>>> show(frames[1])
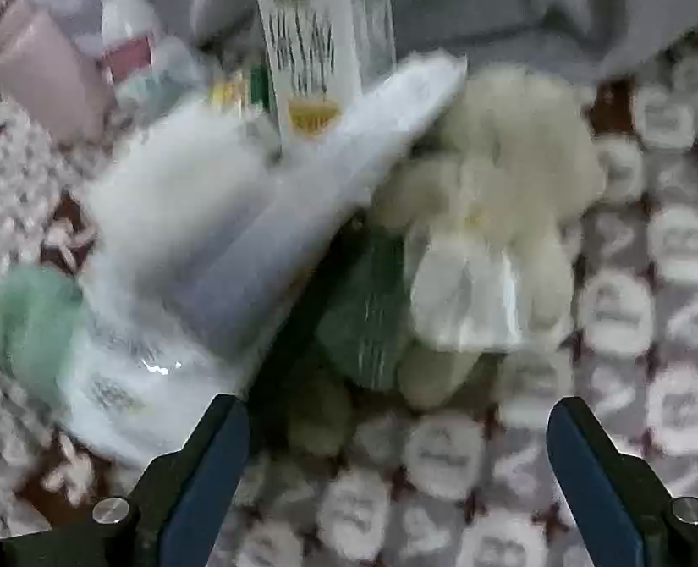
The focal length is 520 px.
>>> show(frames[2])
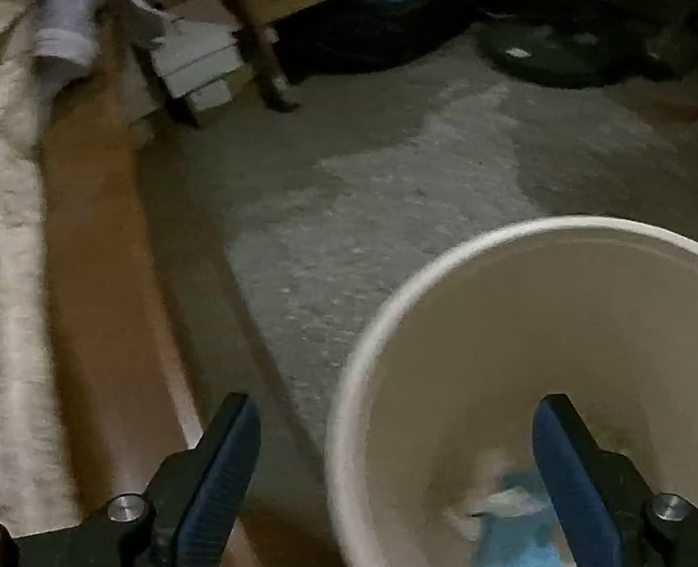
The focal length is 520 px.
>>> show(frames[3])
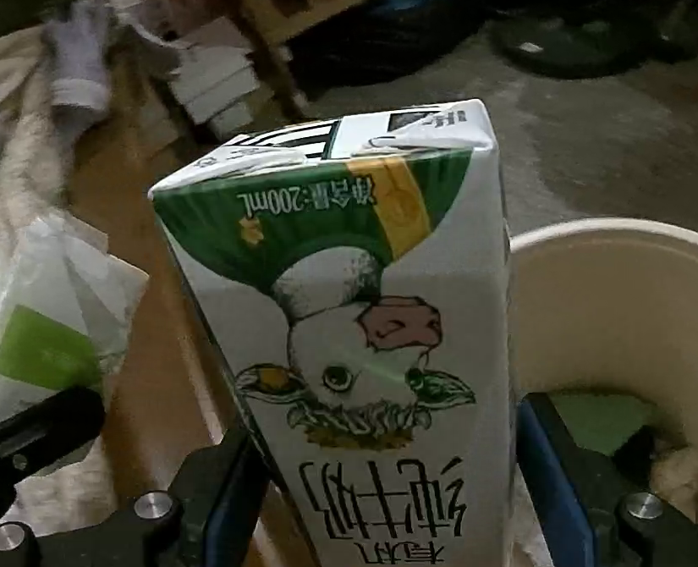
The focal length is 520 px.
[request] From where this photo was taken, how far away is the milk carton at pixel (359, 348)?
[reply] 8.0 cm
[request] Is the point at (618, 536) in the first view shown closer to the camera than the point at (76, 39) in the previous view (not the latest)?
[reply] yes
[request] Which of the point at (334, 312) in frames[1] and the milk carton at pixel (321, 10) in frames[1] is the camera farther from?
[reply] the milk carton at pixel (321, 10) in frames[1]
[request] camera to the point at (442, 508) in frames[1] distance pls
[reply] 14.2 cm
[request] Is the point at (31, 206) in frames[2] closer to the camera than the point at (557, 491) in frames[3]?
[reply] no
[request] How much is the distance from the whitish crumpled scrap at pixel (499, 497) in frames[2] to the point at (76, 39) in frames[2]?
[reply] 52.0 cm
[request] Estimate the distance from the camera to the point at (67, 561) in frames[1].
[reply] 6.4 cm
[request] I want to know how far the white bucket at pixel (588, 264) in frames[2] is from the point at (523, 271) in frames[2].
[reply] 4.4 cm
